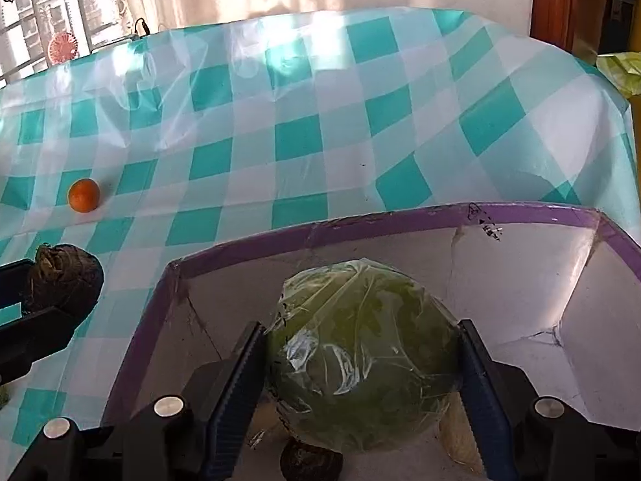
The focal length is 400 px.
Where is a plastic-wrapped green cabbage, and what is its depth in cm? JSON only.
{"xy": [363, 369], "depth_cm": 9.1}
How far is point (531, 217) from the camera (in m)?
0.206
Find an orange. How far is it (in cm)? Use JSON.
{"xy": [82, 197], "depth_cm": 40.8}
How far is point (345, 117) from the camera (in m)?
0.452
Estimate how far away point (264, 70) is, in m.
0.479
